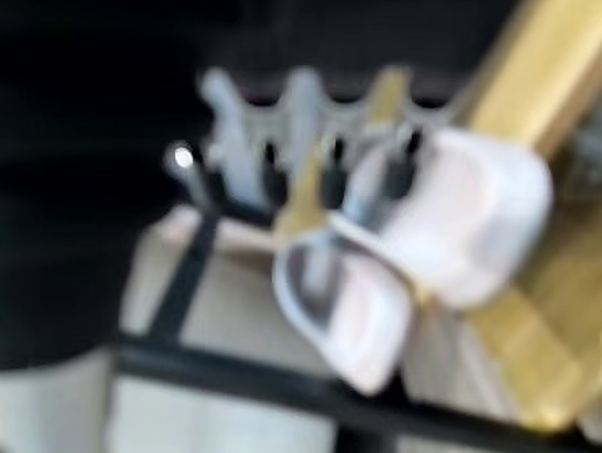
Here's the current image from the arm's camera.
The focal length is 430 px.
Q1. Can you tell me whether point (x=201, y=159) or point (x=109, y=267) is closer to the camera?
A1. point (x=109, y=267)

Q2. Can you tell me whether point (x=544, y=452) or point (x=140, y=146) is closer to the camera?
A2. point (x=140, y=146)

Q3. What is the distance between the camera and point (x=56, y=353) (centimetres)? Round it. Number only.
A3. 8

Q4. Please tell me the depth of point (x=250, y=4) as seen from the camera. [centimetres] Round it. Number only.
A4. 8

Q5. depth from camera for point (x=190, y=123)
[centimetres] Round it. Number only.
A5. 7

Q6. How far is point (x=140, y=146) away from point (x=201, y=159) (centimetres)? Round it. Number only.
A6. 7

